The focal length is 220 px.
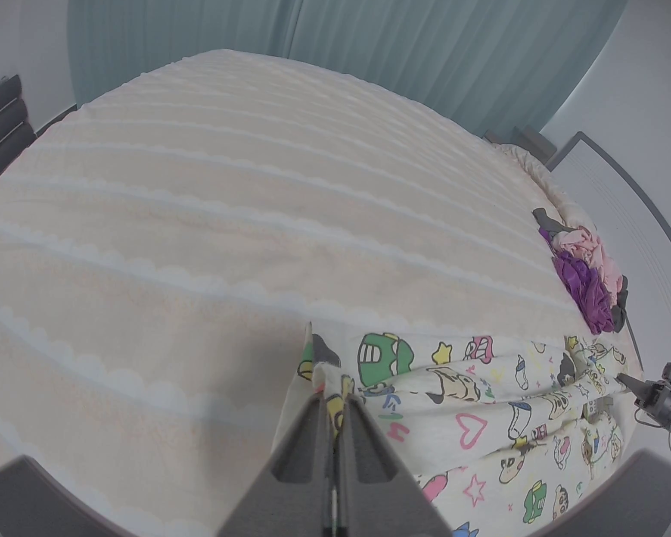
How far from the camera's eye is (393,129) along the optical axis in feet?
1.522

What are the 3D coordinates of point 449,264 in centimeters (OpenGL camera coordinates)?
(13.0, 0.6, -23.7)

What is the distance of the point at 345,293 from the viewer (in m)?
0.172

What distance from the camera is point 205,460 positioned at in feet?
0.278

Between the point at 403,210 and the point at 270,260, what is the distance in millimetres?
180

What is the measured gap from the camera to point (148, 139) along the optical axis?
0.216 m

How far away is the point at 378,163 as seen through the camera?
32.6 cm

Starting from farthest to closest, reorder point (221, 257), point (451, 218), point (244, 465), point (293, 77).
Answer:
point (293, 77) > point (451, 218) > point (221, 257) > point (244, 465)

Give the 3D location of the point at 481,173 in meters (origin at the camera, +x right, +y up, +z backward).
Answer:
(0.403, 0.267, -0.527)

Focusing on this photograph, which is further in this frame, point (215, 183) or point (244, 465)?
point (215, 183)

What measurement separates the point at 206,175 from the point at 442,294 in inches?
10.59

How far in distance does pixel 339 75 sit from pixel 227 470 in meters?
1.079

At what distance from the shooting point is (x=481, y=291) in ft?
0.754

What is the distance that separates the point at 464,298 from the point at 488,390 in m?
0.097

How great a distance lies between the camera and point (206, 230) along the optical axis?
16.8 centimetres

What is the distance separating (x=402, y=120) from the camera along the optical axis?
0.544 m

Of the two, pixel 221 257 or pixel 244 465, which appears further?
pixel 221 257

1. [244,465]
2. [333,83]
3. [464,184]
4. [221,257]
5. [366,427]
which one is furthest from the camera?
[333,83]

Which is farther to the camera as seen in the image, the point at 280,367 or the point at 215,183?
the point at 215,183

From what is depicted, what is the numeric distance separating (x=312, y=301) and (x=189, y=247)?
10.5 centimetres

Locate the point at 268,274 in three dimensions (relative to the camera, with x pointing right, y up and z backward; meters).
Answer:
(-0.050, -0.004, -0.163)

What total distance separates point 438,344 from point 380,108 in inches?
25.07

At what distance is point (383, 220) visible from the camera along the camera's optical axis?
244 millimetres
